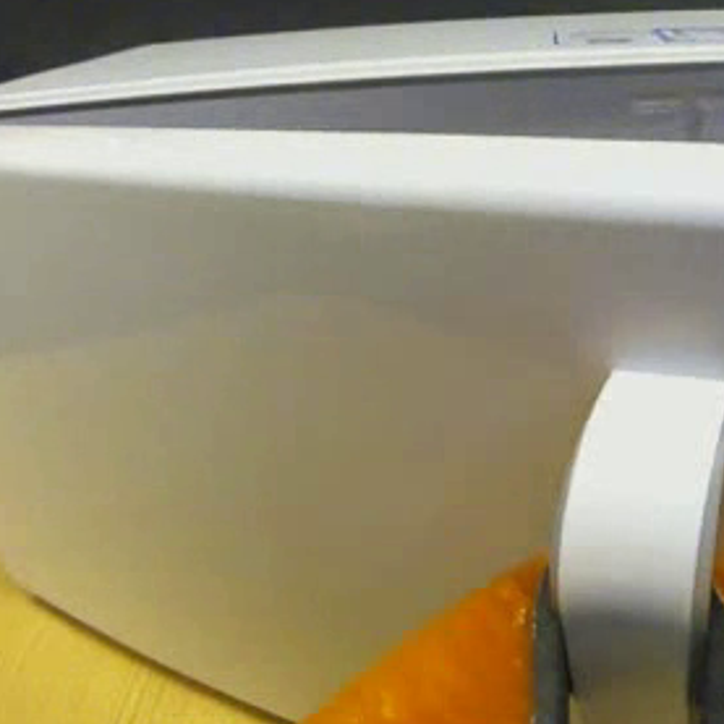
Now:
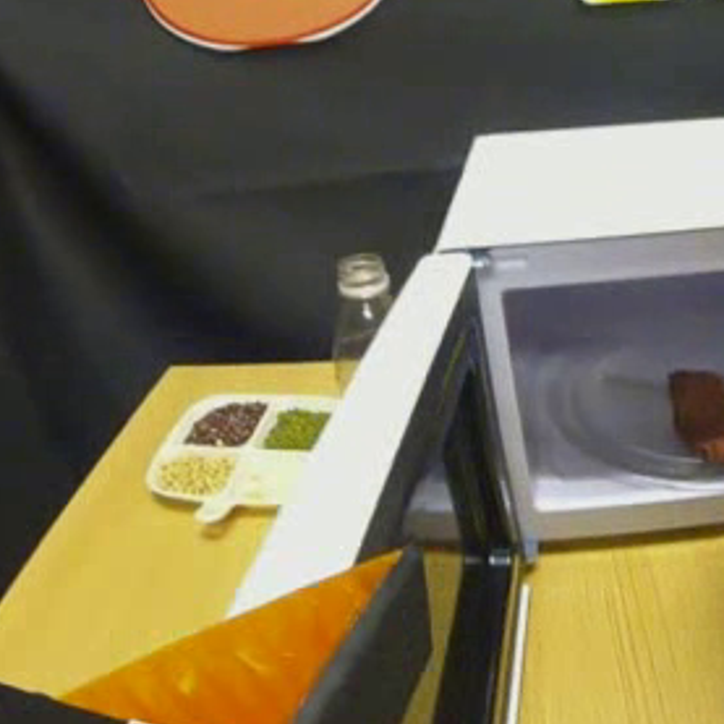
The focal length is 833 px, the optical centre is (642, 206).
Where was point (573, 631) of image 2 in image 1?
[55, 697]
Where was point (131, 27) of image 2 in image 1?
out of view
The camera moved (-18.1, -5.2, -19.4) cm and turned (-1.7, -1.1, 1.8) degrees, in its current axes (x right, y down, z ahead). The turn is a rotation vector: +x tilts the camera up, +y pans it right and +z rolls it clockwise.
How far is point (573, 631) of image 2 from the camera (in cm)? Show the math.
In image 1: (55, 697)
Lens distortion: too large to triangulate
Depth by eye ~ 41.5 cm
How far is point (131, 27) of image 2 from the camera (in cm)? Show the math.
In image 1: out of view, so can't triangulate
Depth by eye ~ 68.7 cm
